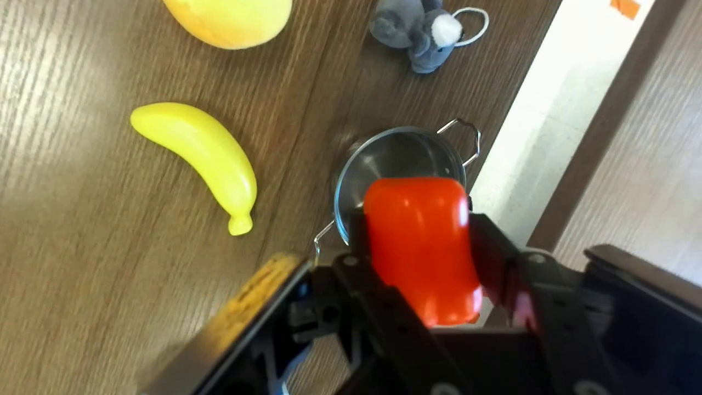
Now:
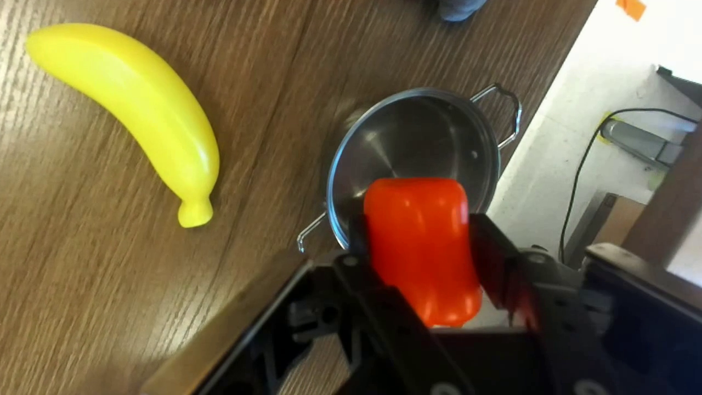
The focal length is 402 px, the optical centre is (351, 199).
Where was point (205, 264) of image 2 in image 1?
[247, 262]
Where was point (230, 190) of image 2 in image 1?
[263, 206]
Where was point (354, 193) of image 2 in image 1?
[356, 204]
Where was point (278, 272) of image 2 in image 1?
on the gripper
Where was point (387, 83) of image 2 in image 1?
[376, 121]
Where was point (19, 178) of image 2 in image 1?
[121, 206]
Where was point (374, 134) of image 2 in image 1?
[370, 158]
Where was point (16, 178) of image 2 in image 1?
[119, 206]
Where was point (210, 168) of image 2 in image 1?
[251, 192]
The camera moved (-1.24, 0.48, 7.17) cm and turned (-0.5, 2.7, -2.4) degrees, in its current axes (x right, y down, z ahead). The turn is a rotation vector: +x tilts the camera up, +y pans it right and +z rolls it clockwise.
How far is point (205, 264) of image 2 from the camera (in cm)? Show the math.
Match in image 1: (247, 262)
Lens distortion: small
With the camera's turn undone = (247, 262) rotated by (0.5, -2.7, 2.4) degrees = (224, 254)
Parallax in x = 224 - 205 = 19 px
Pixels from centre = 224 - 351 = -127 px
Depth = (focal length * move right - pixels from centre * move ahead) / parallax = (402 * (-1.24) - (-127) * 7.17) / 19 = (-498.48 - (-910.59)) / 19 = 412.11 / 19 = 21.7 cm
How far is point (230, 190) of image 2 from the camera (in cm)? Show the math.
Match in image 1: (263, 206)
Lens distortion: small
With the camera's turn undone = (263, 206) rotated by (0.5, -2.7, 2.4) degrees = (243, 198)
Parallax in x = 243 - 230 = 13 px
Pixels from centre = 243 - 351 = -108 px
Depth = (focal length * move right - pixels from centre * move ahead) / parallax = (402 * (-1.24) - (-108) * 7.17) / 13 = (-498.48 - (-774.36)) / 13 = 275.88 / 13 = 21.2 cm
